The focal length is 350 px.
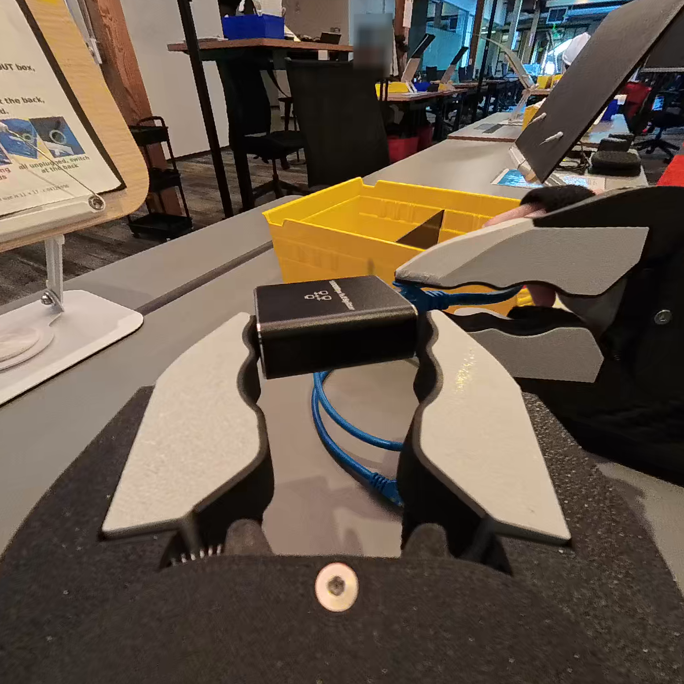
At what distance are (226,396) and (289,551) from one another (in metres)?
0.169

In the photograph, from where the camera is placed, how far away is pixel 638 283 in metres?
0.146

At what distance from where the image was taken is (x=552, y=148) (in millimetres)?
648

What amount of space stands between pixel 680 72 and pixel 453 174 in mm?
1900

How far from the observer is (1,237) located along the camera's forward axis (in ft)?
0.872

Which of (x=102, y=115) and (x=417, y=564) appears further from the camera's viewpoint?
(x=102, y=115)

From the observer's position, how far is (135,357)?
36.1cm

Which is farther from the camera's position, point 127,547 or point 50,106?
point 50,106

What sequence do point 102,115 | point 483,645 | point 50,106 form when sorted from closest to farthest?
point 483,645 → point 50,106 → point 102,115

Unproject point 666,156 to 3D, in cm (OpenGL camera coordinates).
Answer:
(408.0, 233.9, -443.1)

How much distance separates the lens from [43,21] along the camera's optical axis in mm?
296

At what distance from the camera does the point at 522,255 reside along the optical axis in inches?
5.47

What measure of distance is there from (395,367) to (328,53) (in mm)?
3108

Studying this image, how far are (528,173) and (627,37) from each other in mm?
231

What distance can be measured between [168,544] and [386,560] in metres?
0.035

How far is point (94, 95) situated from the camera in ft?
1.074

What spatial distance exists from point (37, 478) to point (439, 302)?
29.9 cm

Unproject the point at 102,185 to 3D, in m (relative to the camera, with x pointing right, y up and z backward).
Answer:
(-0.219, 0.144, -0.323)

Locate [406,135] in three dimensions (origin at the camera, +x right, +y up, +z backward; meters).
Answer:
(0.837, 2.676, -4.570)

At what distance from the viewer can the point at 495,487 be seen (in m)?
0.067

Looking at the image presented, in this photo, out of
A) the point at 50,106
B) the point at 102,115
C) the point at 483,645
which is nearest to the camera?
the point at 483,645

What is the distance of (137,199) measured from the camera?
1.168 ft

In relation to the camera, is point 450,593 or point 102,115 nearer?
point 450,593
